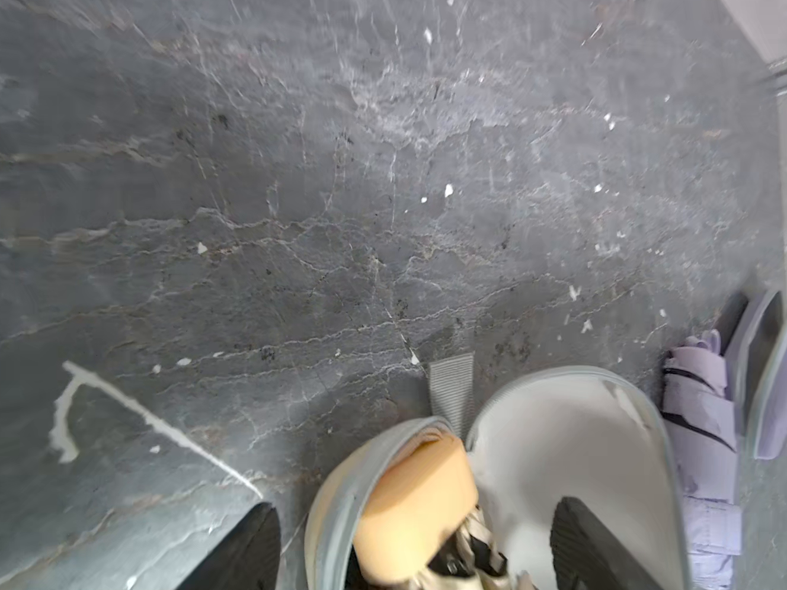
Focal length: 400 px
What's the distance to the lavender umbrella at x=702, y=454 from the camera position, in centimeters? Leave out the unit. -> 28.5
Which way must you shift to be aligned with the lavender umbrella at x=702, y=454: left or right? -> right
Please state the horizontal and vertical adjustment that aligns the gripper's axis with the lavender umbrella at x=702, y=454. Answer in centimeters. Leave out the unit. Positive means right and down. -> 20.5, 13.1
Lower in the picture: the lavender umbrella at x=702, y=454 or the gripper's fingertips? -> the gripper's fingertips
